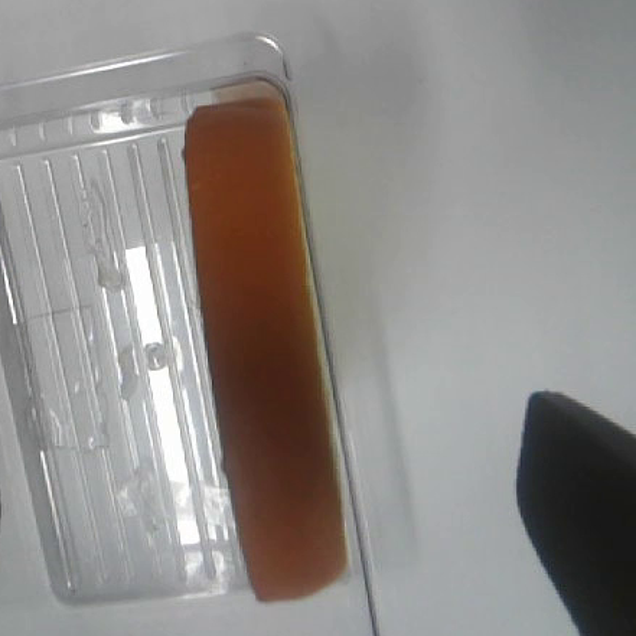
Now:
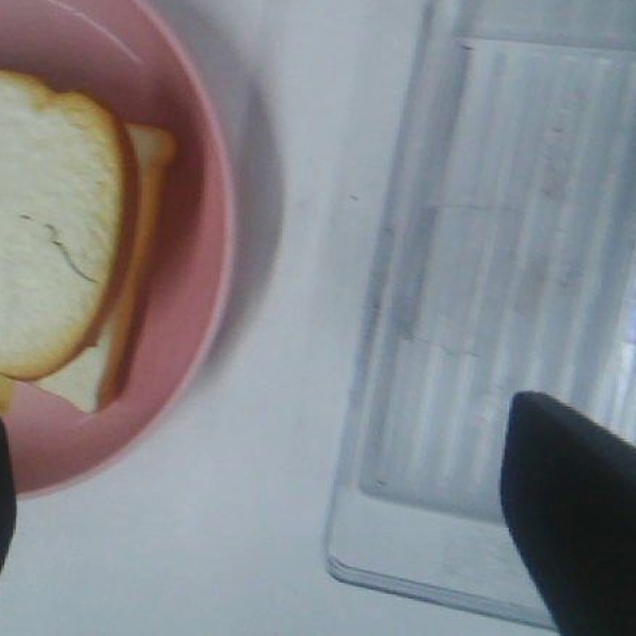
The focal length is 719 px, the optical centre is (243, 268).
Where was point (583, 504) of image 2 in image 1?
on the gripper
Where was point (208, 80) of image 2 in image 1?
out of view
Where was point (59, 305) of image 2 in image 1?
out of view
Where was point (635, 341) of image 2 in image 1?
hidden
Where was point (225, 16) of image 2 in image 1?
out of view
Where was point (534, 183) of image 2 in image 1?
[94, 277]
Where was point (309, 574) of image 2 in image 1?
out of view
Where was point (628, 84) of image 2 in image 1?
[135, 165]
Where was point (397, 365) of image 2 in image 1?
[45, 477]
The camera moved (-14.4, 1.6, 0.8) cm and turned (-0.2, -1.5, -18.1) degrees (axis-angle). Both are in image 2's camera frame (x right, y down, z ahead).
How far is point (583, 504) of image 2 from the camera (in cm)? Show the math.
In image 1: it moves with the camera, so can't triangulate
Depth by eye ≈ 9.5 cm
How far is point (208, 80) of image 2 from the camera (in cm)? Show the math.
In image 1: out of view, so can't triangulate
Depth by eye ≈ 26.7 cm
